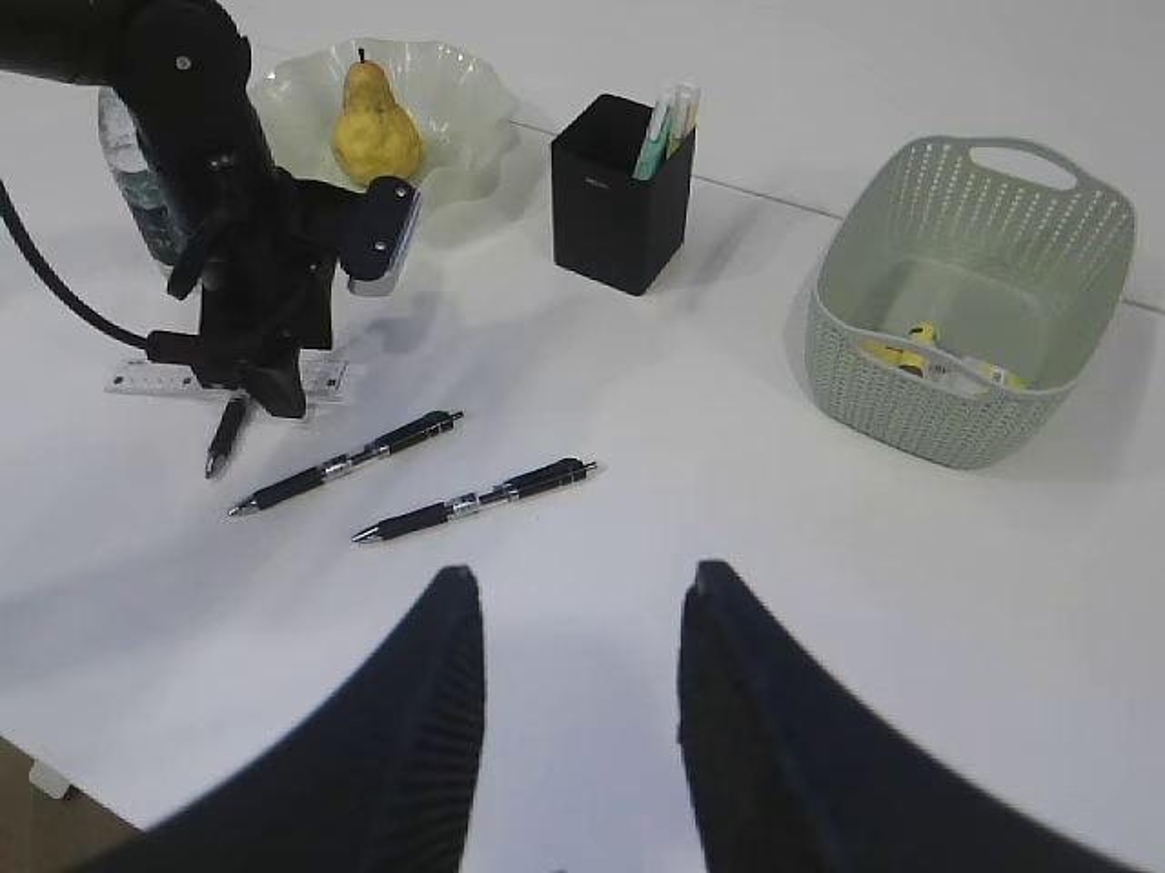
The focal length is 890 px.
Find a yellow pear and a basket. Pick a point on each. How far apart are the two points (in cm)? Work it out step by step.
Yellow pear: at (374, 137), depth ≈ 67.8 cm
Basket: at (965, 246), depth ≈ 63.7 cm
Offset across the image ≈ 43.8 cm
Depth offset = 67.8 - 63.7 = 4.1 cm
Distance = √(offset across the image² + depth offset²) = √(43.8² + 4.1²) = 44.0 cm
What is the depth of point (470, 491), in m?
0.534
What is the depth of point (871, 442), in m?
0.552
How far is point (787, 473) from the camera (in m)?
0.538
